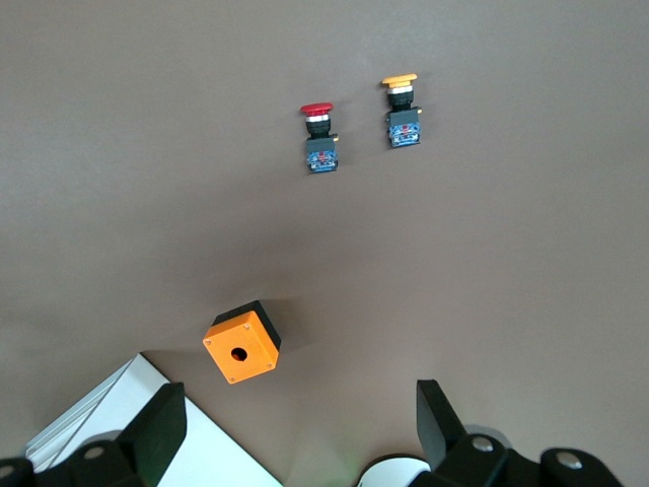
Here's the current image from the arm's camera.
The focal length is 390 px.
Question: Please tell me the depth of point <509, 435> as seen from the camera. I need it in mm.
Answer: 630mm

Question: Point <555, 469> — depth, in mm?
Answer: 93mm

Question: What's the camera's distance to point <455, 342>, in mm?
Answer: 574mm

